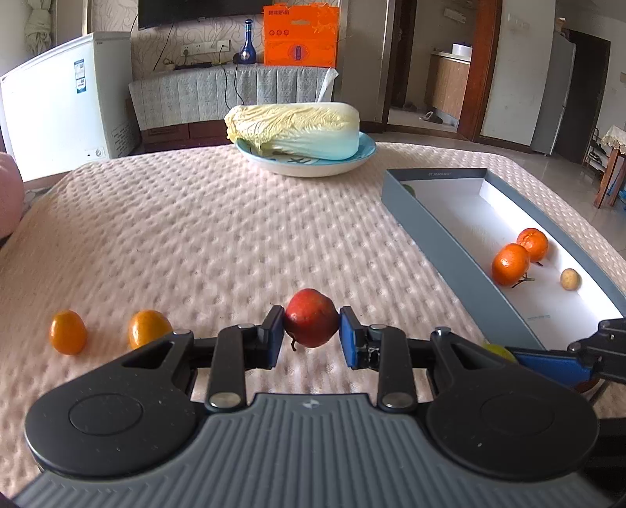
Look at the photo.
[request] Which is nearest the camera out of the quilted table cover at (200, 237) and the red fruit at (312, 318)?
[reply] The red fruit.
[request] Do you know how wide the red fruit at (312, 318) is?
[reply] Around 27 mm.
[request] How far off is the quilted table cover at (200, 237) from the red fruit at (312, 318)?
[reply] Around 177 mm.
